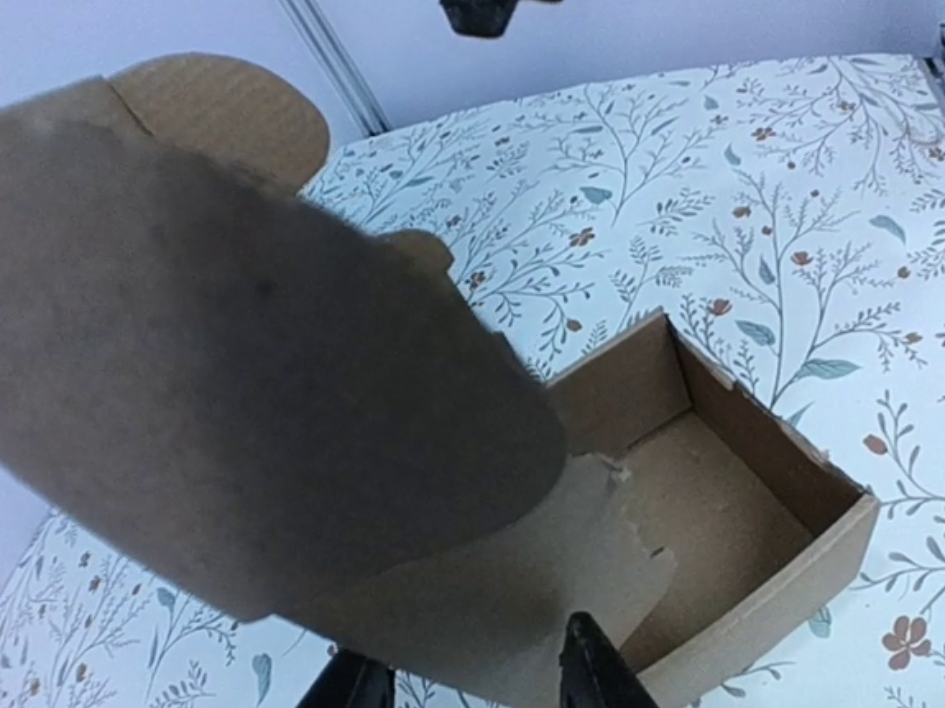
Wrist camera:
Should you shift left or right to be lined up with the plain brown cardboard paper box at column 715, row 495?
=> Right.
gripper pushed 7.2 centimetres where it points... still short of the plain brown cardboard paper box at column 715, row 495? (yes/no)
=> Yes.
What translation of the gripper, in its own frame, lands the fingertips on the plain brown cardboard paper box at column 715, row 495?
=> Right: 9.0 centimetres; down: 4.5 centimetres; forward: 9.2 centimetres.
